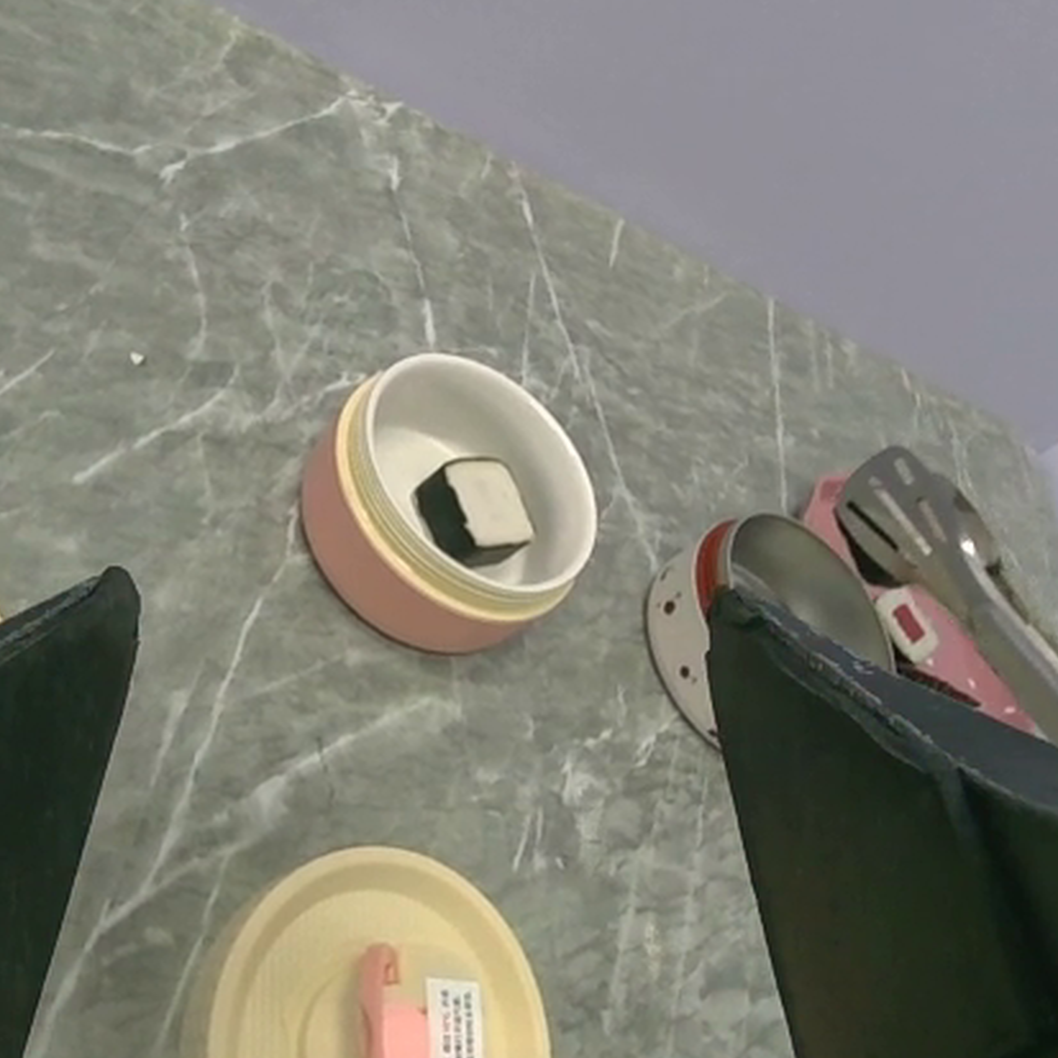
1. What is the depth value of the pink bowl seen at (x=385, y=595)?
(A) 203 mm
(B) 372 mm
(B) 372 mm
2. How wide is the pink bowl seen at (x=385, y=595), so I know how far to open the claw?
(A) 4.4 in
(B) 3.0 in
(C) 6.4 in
(A) 4.4 in
